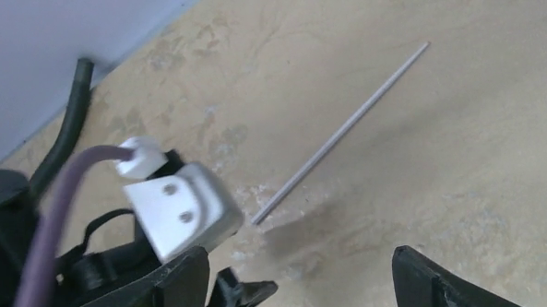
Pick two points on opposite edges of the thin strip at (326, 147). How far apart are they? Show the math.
True size: about 23.3 cm
Endpoints: (252, 224), (428, 43)
Apparent size = sqrt((428 - 252)^2 + (224 - 43)^2) = 252 px
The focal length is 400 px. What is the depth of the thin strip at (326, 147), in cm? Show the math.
Depth = focal length * true size / apparent size = 400 * 23.3 / 252 = 37.0 cm
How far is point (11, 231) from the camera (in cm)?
19.5
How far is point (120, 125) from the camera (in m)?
0.545
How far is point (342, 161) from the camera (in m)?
0.367
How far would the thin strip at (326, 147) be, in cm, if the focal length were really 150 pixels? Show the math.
Depth = focal length * true size / apparent size = 150 * 23.3 / 252 = 13.9 cm
